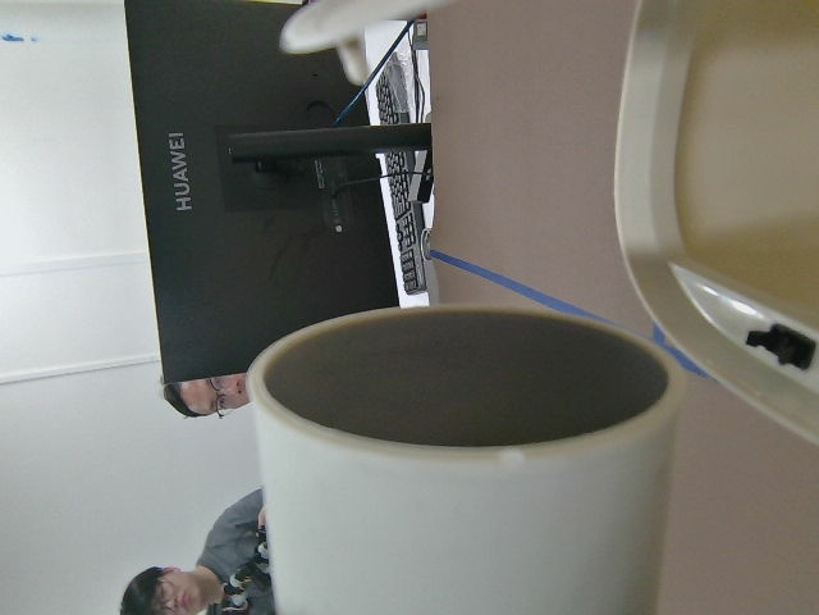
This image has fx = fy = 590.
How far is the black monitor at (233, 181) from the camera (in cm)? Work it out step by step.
Real size ~ 31.4 cm
Opposite edges: (144, 191), (378, 166)
Apparent size = sqrt((378 - 144)**2 + (191 - 166)**2) = 235 px
Distance from the camera = focal length * real size / apparent size = 590 * 31.4 / 235 = 78.8 cm
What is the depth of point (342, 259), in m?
0.818
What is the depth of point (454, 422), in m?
0.154
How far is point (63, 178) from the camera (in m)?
2.270
